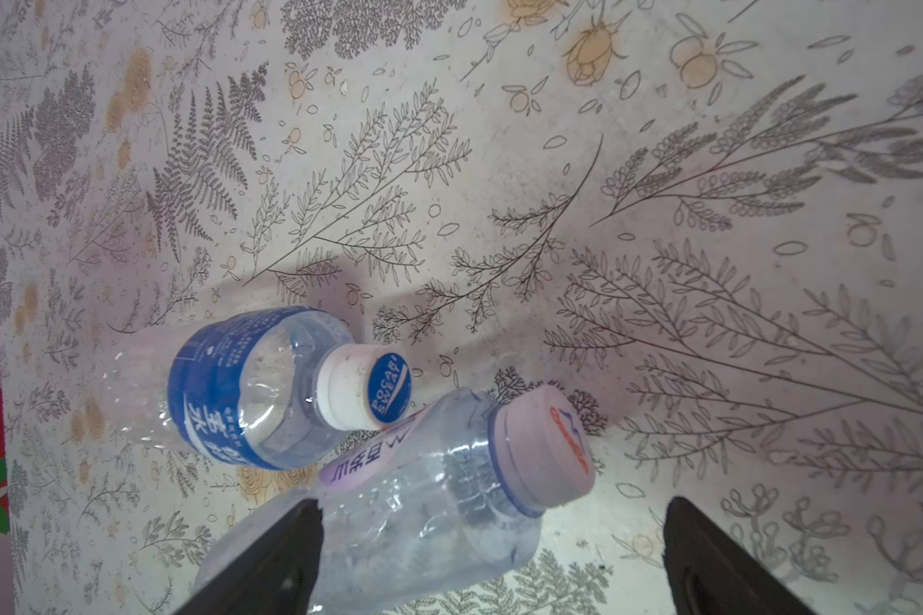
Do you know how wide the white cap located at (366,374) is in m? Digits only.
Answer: 0.034
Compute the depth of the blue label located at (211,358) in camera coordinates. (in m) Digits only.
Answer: 0.140
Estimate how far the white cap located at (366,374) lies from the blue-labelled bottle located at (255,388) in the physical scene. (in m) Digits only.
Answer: 0.041
